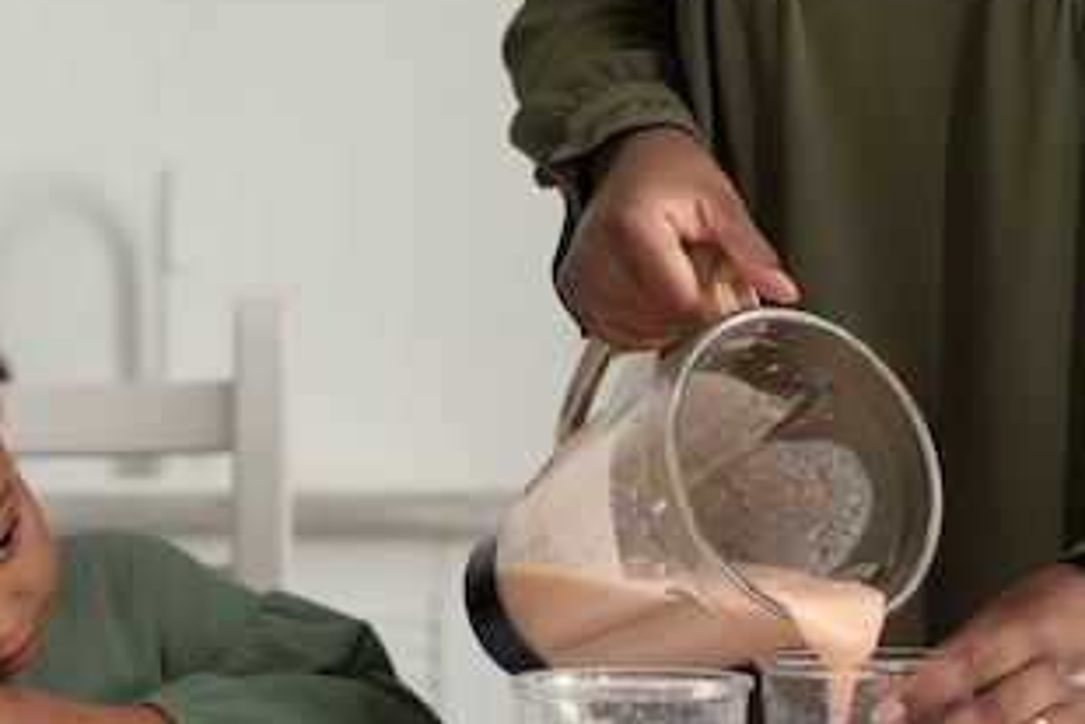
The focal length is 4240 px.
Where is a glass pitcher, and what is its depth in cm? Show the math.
Pixel: (715, 505)
Edges: (467, 606), (922, 424)
Size in the image = sqrt((922 - 467)**2 + (606 - 424)**2) = 490 px
Physical size ~ 19.6 cm
Distance from the camera = focal length * physical size / size in the image = 4240 * 19.6 / 490 = 169.6 cm
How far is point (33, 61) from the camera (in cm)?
388.0
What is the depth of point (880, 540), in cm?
171.1
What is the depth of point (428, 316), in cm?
393.4
